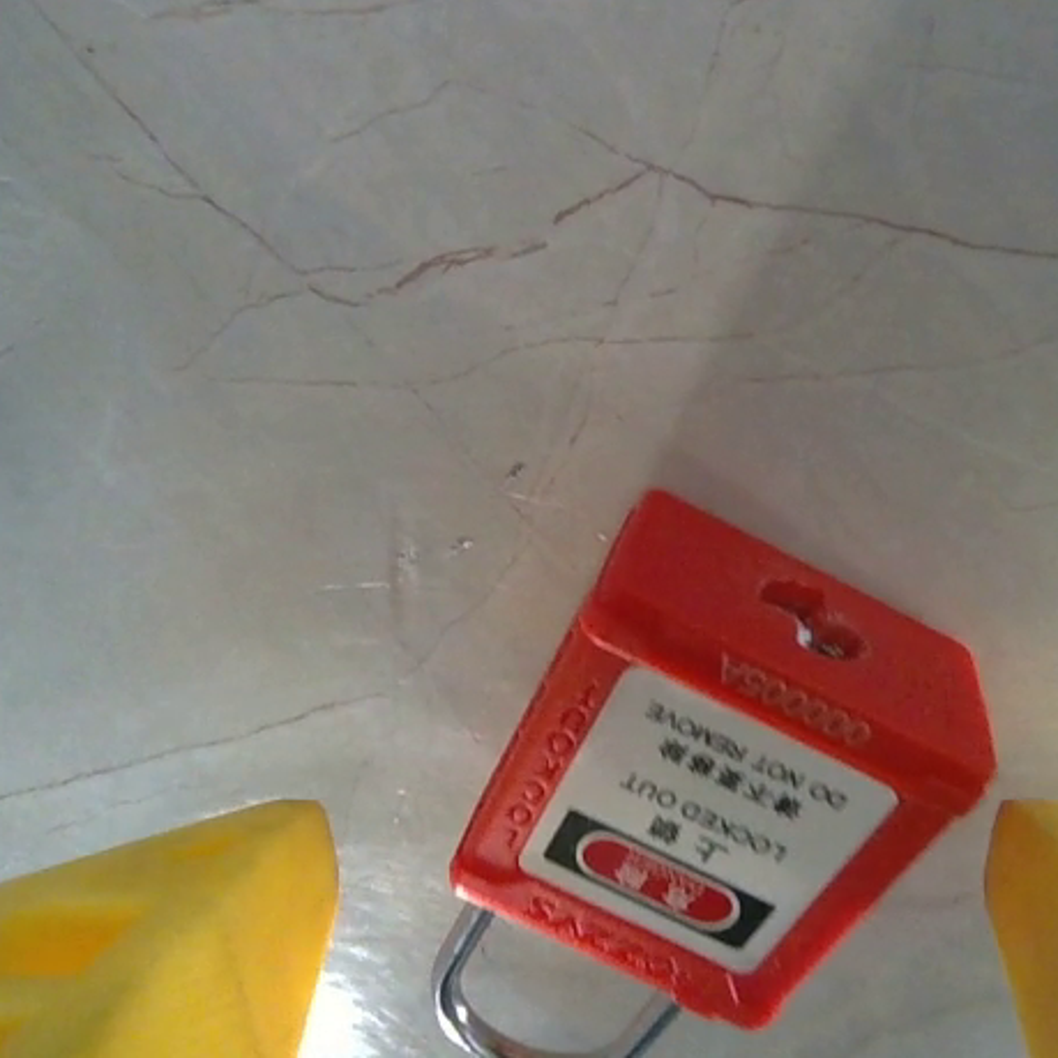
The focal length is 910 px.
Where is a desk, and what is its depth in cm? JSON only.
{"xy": [390, 300], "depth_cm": 8.9}
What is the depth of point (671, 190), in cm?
8.0
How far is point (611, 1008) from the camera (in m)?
0.13
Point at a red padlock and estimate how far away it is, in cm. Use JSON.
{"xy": [724, 794], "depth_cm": 8.3}
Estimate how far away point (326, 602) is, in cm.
10.8
